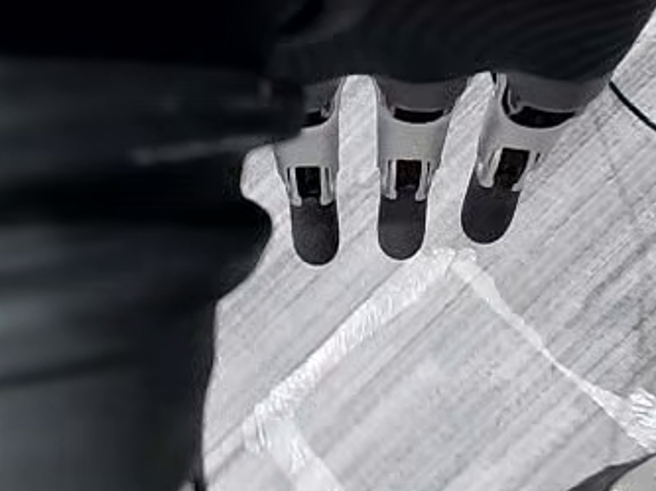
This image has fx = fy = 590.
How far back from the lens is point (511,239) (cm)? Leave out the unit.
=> 57.2
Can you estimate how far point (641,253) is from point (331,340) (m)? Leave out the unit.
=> 0.306
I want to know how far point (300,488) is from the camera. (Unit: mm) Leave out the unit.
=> 573
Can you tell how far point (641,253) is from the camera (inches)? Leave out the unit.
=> 20.9
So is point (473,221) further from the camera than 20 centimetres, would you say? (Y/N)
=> N
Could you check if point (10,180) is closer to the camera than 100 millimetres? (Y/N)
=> Y
